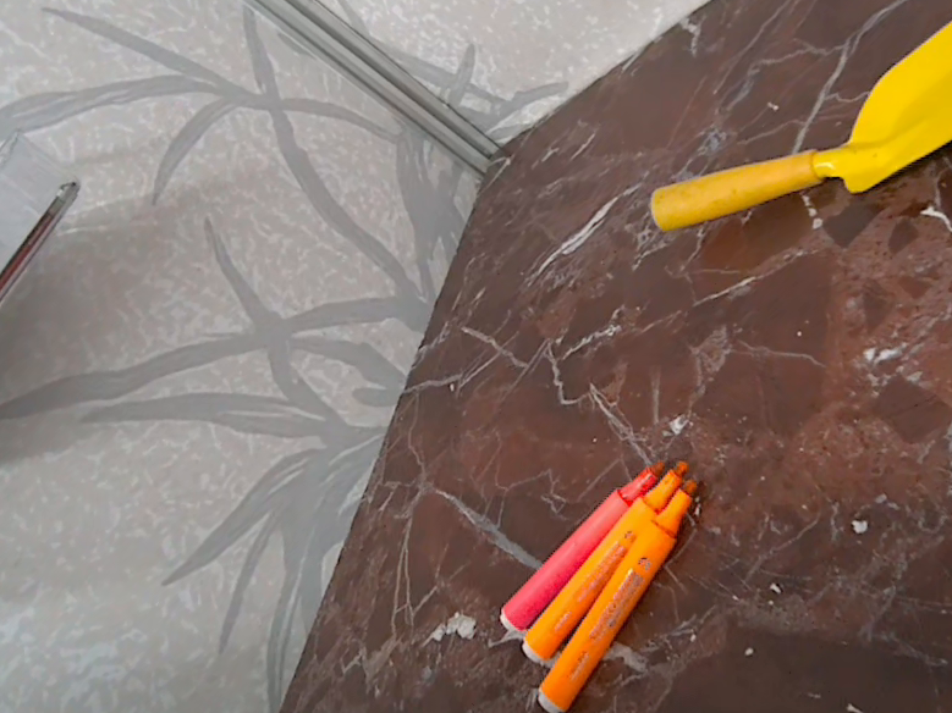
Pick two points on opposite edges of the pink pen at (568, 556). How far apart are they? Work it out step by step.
True size: about 11.0 cm
Opposite edges: (507, 627), (644, 471)
Size in the image = sqrt((644 - 507)^2 + (627 - 471)^2) = 208 px
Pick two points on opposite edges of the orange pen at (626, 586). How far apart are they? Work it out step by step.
True size: about 11.7 cm
Opposite edges: (547, 710), (686, 493)
Size in the image = sqrt((686 - 547)^2 + (710 - 493)^2) = 258 px
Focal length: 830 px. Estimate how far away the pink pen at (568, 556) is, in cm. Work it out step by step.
Distance = focal length * true size / size in the image = 830 * 11.0 / 208 = 43.9 cm
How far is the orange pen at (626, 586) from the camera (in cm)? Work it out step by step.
Distance = focal length * true size / size in the image = 830 * 11.7 / 258 = 37.6 cm
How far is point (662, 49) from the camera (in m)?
0.68
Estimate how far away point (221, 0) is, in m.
0.83
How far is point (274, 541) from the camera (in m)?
0.74
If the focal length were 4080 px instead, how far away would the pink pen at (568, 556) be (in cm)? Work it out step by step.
Distance = focal length * true size / size in the image = 4080 * 11.0 / 208 = 215.8 cm
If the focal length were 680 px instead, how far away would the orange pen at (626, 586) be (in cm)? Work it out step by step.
Distance = focal length * true size / size in the image = 680 * 11.7 / 258 = 30.8 cm
